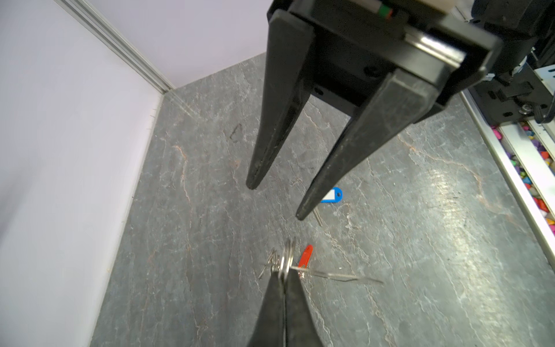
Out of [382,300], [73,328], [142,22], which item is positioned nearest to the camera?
[382,300]

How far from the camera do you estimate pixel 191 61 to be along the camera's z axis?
60.1 cm

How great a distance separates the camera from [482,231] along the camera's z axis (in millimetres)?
234

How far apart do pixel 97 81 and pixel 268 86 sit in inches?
25.48

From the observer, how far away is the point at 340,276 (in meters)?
0.267

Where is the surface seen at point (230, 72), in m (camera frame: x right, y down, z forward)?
(-0.141, -0.262, 0.551)

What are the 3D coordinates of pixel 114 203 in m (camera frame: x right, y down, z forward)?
(-0.414, 0.075, 0.482)

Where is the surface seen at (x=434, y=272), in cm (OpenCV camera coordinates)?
(18.6, 11.5, 23.6)

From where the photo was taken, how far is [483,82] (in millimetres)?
291

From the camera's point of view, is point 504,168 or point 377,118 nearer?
point 377,118

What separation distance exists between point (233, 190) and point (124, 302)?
295 mm

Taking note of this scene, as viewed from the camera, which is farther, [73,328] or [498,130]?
[73,328]

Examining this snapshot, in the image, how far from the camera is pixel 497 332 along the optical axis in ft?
0.659

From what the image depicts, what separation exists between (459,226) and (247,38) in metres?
0.603

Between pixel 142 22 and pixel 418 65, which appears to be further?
pixel 142 22

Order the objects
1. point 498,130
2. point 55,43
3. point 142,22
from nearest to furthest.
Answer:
point 498,130 → point 55,43 → point 142,22

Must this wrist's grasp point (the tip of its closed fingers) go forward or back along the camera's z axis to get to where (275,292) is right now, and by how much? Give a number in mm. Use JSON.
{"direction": "back", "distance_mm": 18}

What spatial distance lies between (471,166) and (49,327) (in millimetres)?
737

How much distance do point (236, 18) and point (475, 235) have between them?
24.71 inches

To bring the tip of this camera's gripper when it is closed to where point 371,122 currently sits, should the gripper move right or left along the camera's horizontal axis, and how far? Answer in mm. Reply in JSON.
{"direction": "right", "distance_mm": 40}

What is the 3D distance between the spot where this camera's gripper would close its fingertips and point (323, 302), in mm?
214

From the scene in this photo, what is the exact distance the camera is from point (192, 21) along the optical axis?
0.513 meters

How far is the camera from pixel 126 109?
557 mm

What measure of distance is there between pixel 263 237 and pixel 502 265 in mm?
300

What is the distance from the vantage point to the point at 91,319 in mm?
394

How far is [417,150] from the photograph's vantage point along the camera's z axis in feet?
0.970

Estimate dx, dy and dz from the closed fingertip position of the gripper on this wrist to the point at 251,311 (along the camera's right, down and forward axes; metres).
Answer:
(-0.044, 0.146, 0.199)
